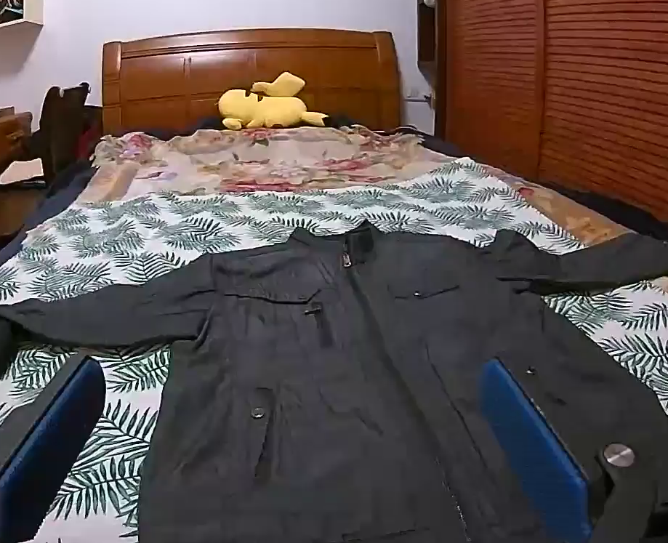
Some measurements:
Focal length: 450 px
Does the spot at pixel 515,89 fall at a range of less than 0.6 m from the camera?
No
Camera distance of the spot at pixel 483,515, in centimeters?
It's roughly 30.7 cm from the lens.
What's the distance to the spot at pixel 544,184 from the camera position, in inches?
Around 44.3 in.
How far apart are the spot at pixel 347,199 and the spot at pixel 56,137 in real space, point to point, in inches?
~37.8 in
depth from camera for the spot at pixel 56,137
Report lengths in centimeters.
Close to 120.9 cm.
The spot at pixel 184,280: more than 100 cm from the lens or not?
No
